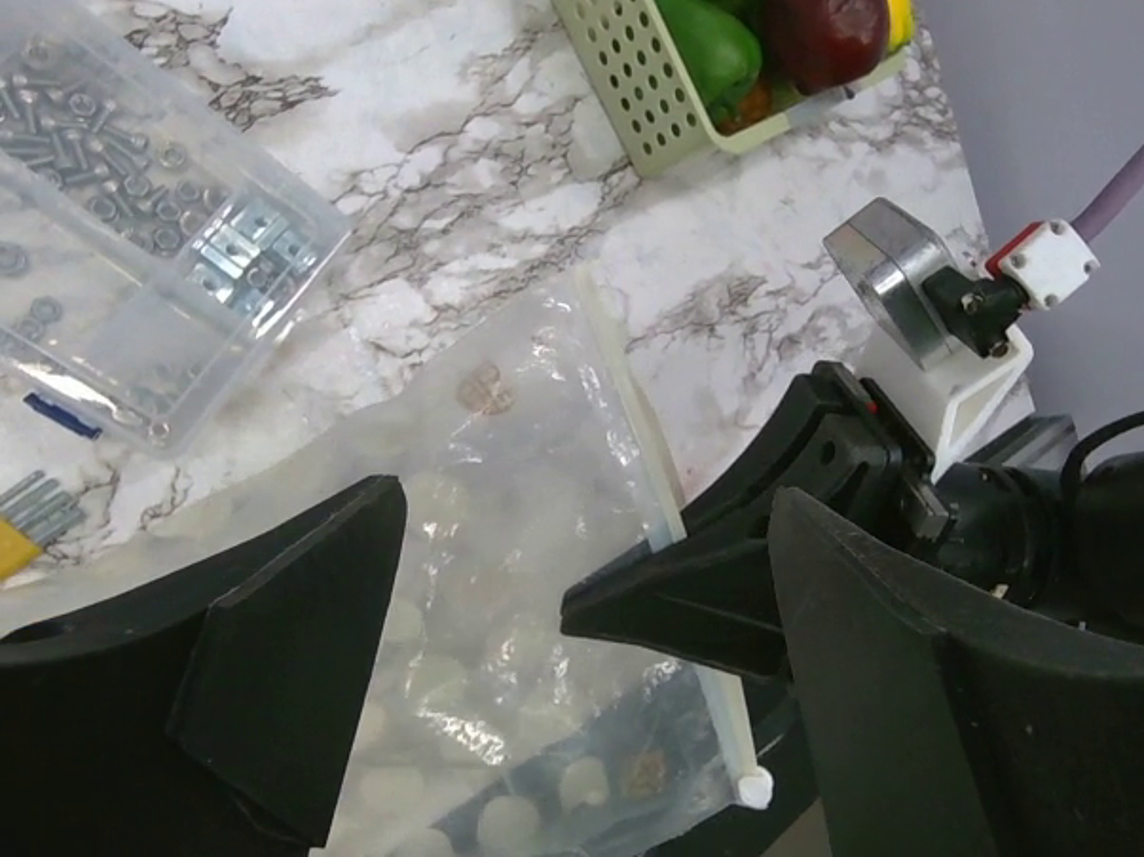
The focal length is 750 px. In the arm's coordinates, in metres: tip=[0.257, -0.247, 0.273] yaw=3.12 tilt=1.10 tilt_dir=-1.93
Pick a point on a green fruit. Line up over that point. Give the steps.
Green fruit: pixel (718, 50)
Spot straight below the gripper: (319, 503)
Gap right in the image ≈ 0.182 m
Gap up in the image ≈ 0.250 m
Image right, in the arm's axes = (cos(yaw), sin(yaw)) = (cos(3.12), sin(3.12)) = (-1.000, 0.022)
Image up, in the arm's axes = (-sin(yaw), cos(yaw)) = (-0.022, -1.000)
Move = gap right · image right + gap up · image up = 0.182 · (-1.000, 0.022) + 0.250 · (-0.022, -1.000) = (-0.188, -0.246) m
New position = tip + move = (0.257, -0.247) + (-0.188, -0.246) = (0.069, -0.493) m
Distance to move = √((-0.188)² + (-0.246)²) = 0.310 m
Lined up to begin with (within 0.02 m)? 0.310 ≥ 0.02, so no
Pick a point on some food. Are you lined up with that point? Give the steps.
Food: pixel (824, 12)
Spot straight below the gripper: (319, 503)
Gap right in the image ≈ 0.231 m
Gap up in the image ≈ 0.272 m
Image right, in the arm's axes = (cos(yaw), sin(yaw)) = (cos(3.12), sin(3.12)) = (-1.000, 0.022)
Image up, in the arm's axes = (-sin(yaw), cos(yaw)) = (-0.022, -1.000)
Move = gap right · image right + gap up · image up = 0.231 · (-1.000, 0.022) + 0.272 · (-0.022, -1.000) = (-0.237, -0.267) m
New position = tip + move = (0.257, -0.247) + (-0.237, -0.267) = (0.020, -0.514) m
Distance to move = √((-0.237)² + (-0.267)²) = 0.357 m
Lined up (within 0.02 m)? 0.357 ≥ 0.02, so no
